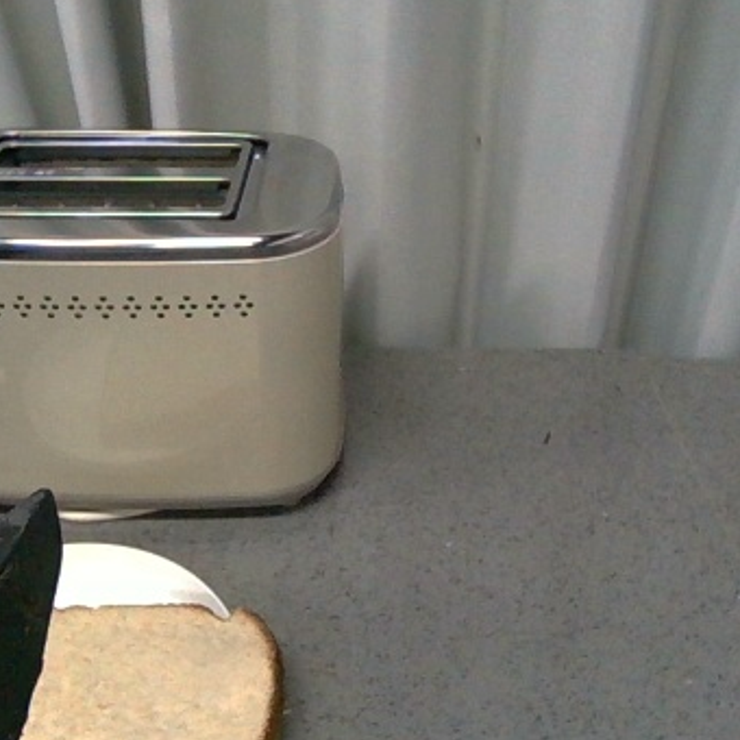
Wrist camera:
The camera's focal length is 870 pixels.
how far from the toaster are the gripper tips right now
Round it. Don't use digits.
Answer:
thirty-four centimetres
Need the vertical delta between the gripper's pointing axis and the bread in tool coordinates. Round it. Don't use digits.
Answer:
down twenty-six centimetres
My fingers vs the bread: how far apart, left to right? Round it. Don't use digits.
Answer:
left eight centimetres
Determine the axial distance between the fingertips and the bread. Round it. Don't use digits.
Answer:
fifteen centimetres
